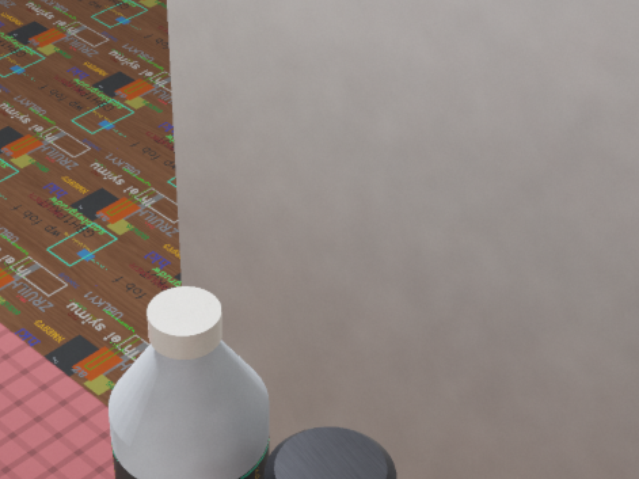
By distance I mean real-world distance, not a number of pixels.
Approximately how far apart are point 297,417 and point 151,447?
24.52 inches

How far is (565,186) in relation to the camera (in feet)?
2.848

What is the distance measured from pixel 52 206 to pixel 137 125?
0.216m

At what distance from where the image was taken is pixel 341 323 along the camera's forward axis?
3.607ft

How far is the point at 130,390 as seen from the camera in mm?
598

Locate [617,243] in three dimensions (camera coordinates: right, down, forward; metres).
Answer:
(0.177, 0.002, 0.858)

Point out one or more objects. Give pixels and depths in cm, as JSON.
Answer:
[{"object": "bottle", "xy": [190, 455], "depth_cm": 58.8}]

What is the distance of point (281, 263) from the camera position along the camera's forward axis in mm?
1120

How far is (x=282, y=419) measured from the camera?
1.226 m

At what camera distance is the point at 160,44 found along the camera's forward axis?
7.348ft

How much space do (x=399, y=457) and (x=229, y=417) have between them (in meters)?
0.552

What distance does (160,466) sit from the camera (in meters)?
0.591

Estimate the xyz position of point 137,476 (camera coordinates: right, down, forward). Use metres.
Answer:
(-0.076, 0.100, 0.603)

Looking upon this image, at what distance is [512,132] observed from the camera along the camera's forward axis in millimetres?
879
